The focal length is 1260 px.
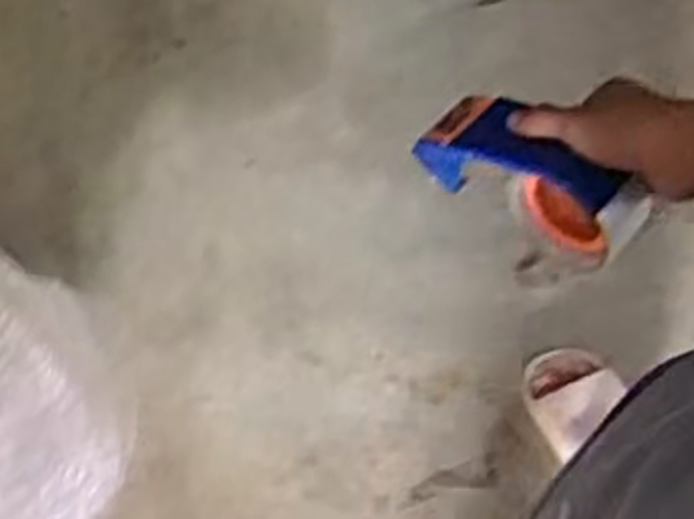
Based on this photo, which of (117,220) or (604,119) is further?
(117,220)

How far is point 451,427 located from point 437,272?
0.620ft

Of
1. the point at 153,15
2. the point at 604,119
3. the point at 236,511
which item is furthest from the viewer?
the point at 153,15

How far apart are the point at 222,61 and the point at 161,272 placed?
0.288m

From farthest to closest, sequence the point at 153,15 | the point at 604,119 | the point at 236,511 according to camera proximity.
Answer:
1. the point at 153,15
2. the point at 236,511
3. the point at 604,119

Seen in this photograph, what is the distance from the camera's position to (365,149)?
61.64 inches

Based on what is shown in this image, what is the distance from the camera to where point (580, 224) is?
834 millimetres

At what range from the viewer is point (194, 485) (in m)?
1.497

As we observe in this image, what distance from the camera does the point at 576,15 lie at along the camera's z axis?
62.25 inches

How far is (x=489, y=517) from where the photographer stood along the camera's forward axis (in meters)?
1.443

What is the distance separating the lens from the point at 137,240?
4.989ft

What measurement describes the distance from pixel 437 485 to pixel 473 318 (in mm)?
207

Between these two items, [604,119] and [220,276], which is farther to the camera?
[220,276]

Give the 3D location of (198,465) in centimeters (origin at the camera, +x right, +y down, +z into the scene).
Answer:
(-17.5, 24.3, 149.8)

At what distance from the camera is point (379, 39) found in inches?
63.14

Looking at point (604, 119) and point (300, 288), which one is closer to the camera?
point (604, 119)

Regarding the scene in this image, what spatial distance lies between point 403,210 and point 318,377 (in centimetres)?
22.9

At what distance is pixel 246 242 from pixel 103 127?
0.228m

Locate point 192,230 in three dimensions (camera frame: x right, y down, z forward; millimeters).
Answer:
(-187, -36, 1535)

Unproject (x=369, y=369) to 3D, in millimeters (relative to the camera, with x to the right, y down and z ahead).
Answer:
(27, 132, 1512)

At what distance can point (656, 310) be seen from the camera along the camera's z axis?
1.502m

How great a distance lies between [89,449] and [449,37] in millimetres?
795

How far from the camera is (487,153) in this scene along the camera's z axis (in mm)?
824
